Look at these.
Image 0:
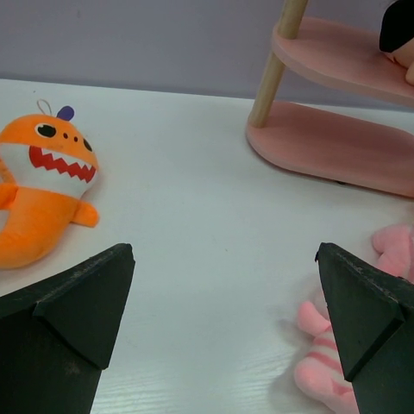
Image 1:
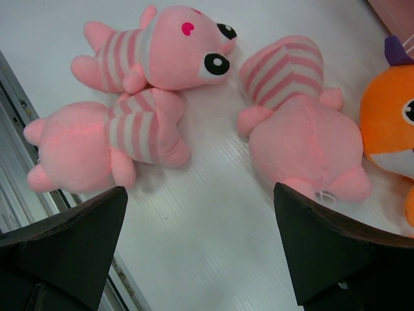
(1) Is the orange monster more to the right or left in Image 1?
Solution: Right.
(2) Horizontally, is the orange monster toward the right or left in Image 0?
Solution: Left.
